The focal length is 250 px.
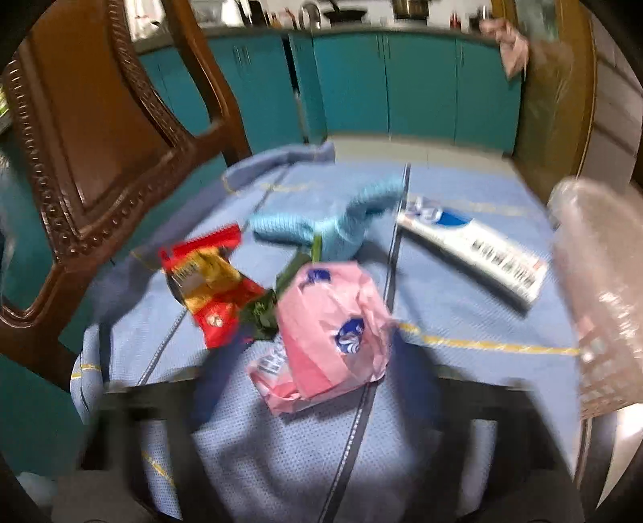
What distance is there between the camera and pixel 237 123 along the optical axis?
302 mm

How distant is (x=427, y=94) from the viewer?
1.087m

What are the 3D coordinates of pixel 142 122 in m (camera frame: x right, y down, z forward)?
(-0.186, -0.146, 0.180)

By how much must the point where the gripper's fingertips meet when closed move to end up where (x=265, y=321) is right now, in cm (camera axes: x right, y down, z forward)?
(-3.5, 0.3, 2.5)

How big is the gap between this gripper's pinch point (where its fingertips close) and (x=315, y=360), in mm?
37

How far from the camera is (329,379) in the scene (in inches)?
3.45

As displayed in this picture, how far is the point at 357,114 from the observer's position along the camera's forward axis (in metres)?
1.354

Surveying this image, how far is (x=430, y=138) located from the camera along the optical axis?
4.225ft

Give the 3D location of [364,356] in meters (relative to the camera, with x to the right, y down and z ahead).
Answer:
(0.020, 0.041, 0.100)

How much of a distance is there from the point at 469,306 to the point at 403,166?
21.4 centimetres

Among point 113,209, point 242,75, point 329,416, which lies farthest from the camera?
point 242,75

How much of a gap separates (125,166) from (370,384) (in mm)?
278

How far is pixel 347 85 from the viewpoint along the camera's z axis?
1218 mm

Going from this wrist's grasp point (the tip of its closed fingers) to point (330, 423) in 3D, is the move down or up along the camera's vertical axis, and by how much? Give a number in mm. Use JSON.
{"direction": "down", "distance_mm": 53}

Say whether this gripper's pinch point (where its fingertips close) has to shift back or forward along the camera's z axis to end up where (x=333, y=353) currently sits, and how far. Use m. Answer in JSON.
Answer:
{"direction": "back", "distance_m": 0.038}

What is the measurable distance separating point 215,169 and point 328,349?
1.007 ft

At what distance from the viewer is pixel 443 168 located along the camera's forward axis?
27.6 cm

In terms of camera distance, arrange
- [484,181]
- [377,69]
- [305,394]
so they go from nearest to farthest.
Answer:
[305,394], [484,181], [377,69]

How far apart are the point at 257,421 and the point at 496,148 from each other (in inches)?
67.83

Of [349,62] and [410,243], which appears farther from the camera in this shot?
[349,62]

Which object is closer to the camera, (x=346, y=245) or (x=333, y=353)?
(x=333, y=353)

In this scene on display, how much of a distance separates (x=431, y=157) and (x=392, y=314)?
1.364 metres

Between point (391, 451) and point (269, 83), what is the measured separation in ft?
3.847

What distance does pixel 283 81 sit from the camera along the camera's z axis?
0.933m

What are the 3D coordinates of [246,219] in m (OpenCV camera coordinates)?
(-0.079, -0.047, 0.265)

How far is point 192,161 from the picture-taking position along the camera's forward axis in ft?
0.809

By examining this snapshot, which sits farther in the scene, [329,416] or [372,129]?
[372,129]
